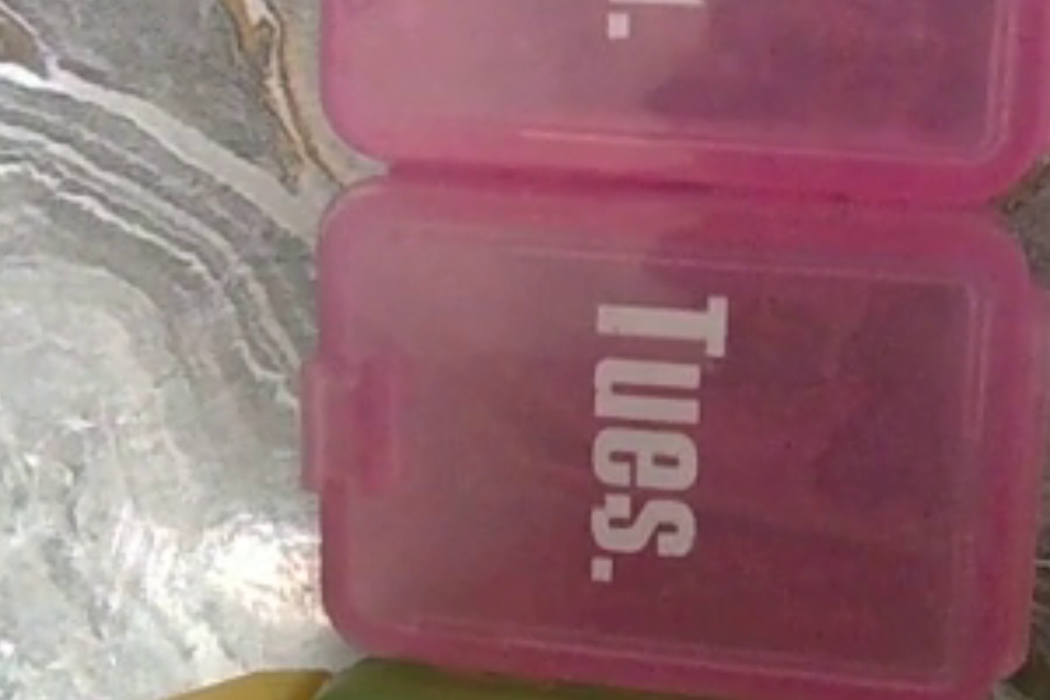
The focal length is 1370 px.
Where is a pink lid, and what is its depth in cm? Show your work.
Location: (645, 439)
Endpoints: (307, 408), (1036, 476)
Span in pixels = √((1036 − 307)² + (476 − 408)²) = 732 px
True span ≈ 4.0 cm
Depth = focal length × true span / span in pixels = 1370 × 4.0 / 732 = 7.5 cm
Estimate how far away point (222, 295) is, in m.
0.101
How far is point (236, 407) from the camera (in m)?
0.102
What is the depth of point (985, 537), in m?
0.072
